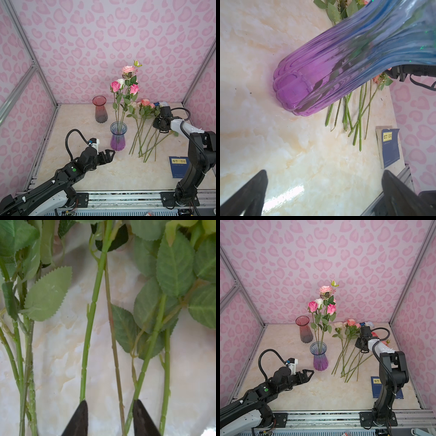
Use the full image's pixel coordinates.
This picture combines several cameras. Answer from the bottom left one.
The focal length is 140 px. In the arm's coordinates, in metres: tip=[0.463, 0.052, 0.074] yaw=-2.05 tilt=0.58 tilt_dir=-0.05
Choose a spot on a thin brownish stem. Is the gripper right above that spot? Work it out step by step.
Thin brownish stem: at (113, 342)
Spot straight below the gripper: (123, 380)
Offset right in the image ≈ -0.010 m
Offset up in the image ≈ 0.038 m
Image right, in the arm's axes = (cos(yaw), sin(yaw)) = (cos(-2.05), sin(-2.05)) = (-0.461, -0.887)
Image up, in the arm's axes = (-sin(yaw), cos(yaw)) = (0.887, -0.461)
Move = offset right · image right + offset up · image up = -0.010 · (-0.461, -0.887) + 0.038 · (0.887, -0.461) = (0.038, -0.009) m
Target = tip + move = (0.463, 0.052) + (0.038, -0.009) = (0.501, 0.043) m
Length of the move = √(0.038² + (-0.009)²) = 0.039 m
Lined up (within 0.02 m)? 0.039 ≥ 0.02, so no
